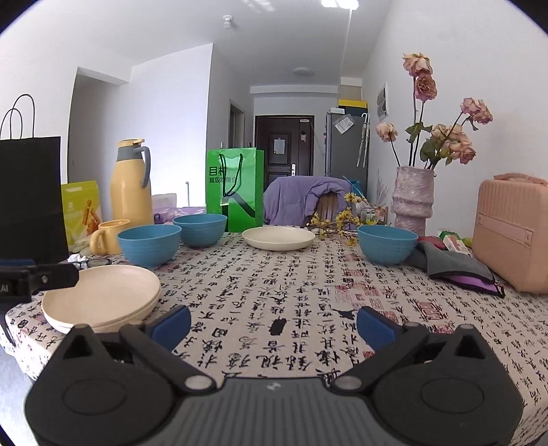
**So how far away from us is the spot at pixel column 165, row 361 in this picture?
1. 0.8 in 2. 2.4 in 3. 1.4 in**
2

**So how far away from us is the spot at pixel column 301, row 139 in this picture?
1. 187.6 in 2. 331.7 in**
1

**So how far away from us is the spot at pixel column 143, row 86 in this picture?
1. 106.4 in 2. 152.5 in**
1

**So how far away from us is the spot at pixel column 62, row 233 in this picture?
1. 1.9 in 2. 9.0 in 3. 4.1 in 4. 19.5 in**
4

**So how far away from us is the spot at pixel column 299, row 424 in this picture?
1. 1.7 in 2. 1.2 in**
1

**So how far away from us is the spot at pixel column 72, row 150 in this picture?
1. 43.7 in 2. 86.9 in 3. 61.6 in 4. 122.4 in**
4

